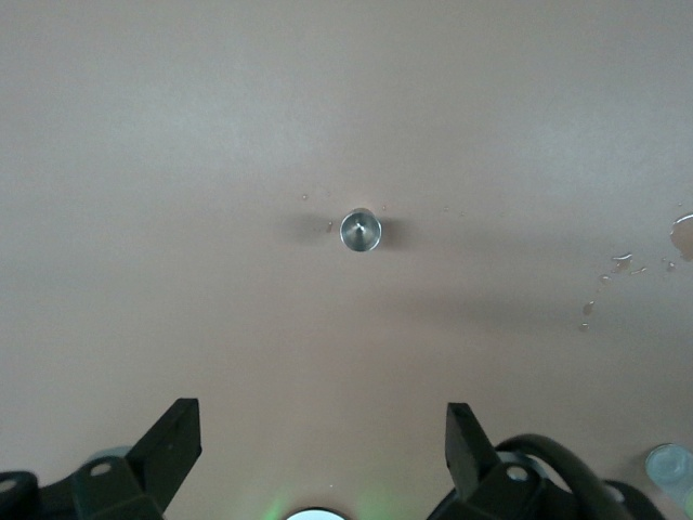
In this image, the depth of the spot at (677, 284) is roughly 61.3 cm.
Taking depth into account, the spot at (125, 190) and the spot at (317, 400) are 42.9 cm apart.
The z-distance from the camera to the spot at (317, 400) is 66.6 cm.
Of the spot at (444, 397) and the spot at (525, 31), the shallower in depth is the spot at (525, 31).
